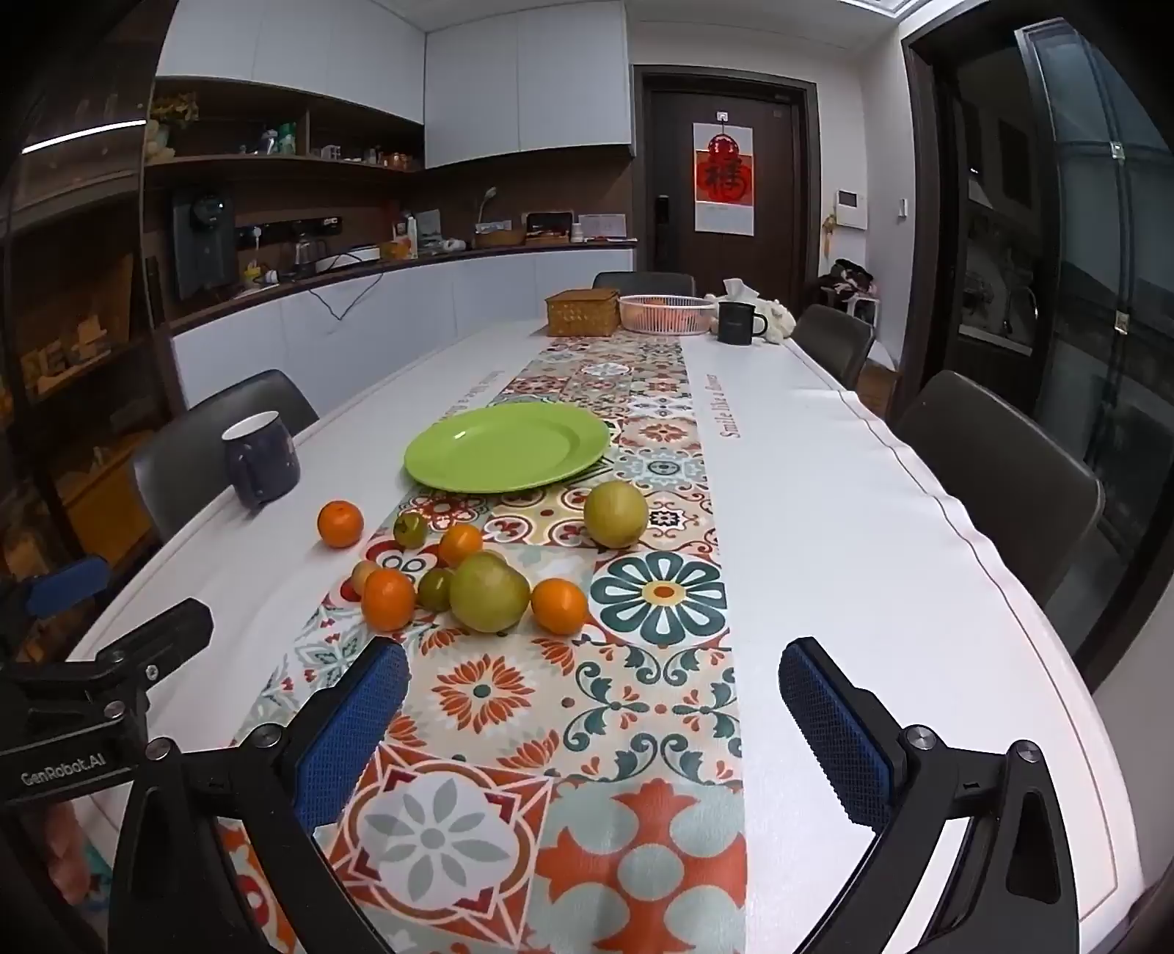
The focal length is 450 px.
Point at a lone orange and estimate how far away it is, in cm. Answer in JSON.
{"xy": [340, 523], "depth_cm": 33.1}
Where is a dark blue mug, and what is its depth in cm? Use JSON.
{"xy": [261, 457], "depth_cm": 39.1}
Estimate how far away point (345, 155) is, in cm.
139.7
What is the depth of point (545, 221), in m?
1.964
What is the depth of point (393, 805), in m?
0.169
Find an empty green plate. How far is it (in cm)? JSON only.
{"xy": [507, 446], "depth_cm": 49.2}
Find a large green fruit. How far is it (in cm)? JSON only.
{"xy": [489, 593], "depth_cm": 25.1}
